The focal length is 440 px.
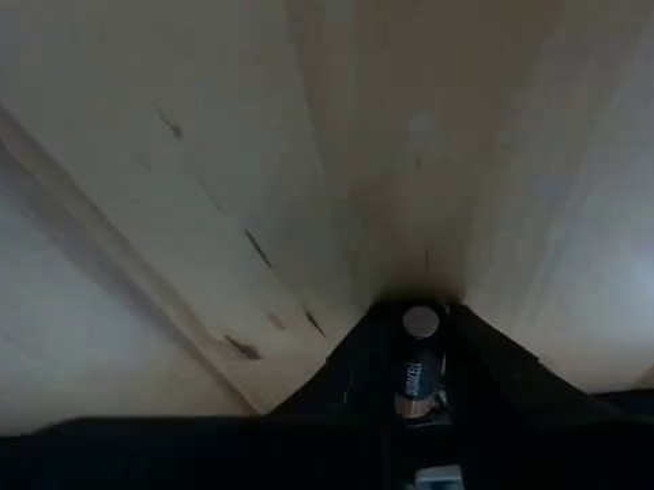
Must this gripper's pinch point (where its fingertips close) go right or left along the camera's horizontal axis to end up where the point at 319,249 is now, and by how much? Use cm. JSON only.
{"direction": "left", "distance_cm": 2.3}

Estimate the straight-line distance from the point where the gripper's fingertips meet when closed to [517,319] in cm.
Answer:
2.6

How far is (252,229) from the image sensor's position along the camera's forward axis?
8.3 centimetres

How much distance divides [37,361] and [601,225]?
0.142 metres

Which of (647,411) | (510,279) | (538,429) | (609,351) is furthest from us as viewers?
(647,411)

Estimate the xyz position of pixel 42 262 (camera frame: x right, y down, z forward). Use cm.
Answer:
(-5.5, 0.3, 9.2)

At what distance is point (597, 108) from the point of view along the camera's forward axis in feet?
0.200

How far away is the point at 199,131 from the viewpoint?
0.067 m

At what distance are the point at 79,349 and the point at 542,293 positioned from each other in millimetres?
117

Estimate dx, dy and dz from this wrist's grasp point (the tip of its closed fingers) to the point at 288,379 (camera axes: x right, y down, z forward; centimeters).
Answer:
(-3.3, 2.2, 2.9)

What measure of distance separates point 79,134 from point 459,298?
8.0cm

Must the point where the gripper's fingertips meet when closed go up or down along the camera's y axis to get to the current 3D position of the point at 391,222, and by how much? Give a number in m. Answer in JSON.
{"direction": "up", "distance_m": 0.023}

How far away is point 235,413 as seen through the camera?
161 millimetres

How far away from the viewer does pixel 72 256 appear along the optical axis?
3.56 inches

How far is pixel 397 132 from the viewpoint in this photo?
6.6cm

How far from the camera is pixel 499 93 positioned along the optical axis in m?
0.060

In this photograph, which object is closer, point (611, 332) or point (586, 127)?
point (586, 127)

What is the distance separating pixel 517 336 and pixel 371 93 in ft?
0.276

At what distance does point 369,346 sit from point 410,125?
39 mm

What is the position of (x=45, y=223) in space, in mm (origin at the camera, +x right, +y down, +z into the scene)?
(-49, -4, 83)

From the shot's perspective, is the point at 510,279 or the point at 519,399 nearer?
the point at 519,399

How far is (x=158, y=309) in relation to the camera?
0.105 meters

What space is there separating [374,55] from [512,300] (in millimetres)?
69

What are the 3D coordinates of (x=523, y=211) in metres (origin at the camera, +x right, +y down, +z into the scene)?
(0.036, -0.006, 0.078)

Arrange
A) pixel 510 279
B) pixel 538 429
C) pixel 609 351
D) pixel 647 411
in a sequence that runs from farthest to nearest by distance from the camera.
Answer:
pixel 647 411 > pixel 609 351 > pixel 510 279 > pixel 538 429

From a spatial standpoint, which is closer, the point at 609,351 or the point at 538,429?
the point at 538,429

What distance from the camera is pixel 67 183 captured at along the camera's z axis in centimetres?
7.5
